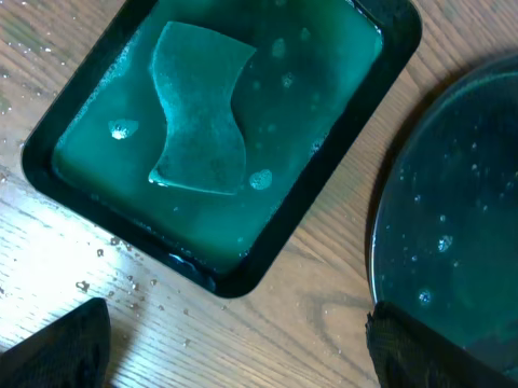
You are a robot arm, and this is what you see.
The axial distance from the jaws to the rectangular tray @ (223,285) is 6.2 in.
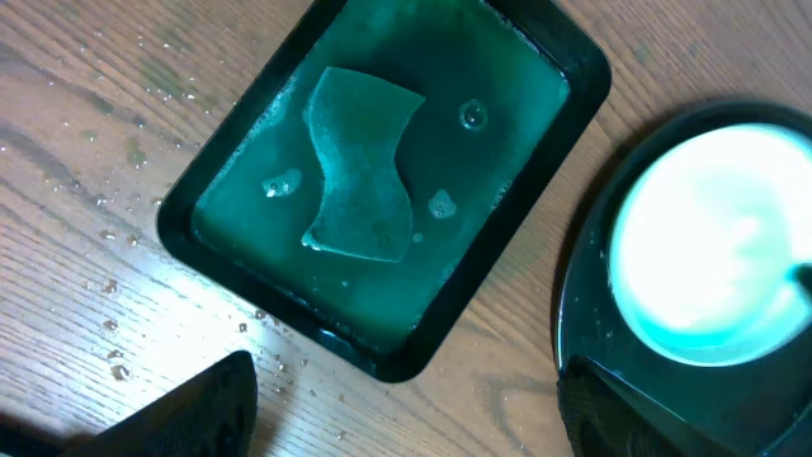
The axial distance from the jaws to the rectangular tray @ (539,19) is 10.1 in.
